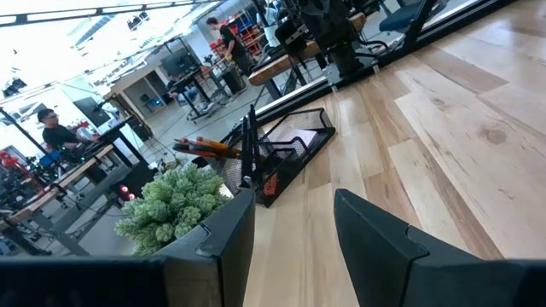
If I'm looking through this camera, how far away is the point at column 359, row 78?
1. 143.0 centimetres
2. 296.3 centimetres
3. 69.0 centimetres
3
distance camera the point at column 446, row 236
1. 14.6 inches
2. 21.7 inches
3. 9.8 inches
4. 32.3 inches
3
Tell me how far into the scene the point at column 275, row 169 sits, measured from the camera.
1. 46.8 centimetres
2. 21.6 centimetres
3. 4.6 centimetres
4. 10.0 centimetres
1
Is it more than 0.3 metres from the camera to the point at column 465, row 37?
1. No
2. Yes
2
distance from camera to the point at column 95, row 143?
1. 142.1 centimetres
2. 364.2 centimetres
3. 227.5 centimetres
2
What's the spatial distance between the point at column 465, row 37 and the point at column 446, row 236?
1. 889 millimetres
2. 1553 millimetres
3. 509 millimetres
3
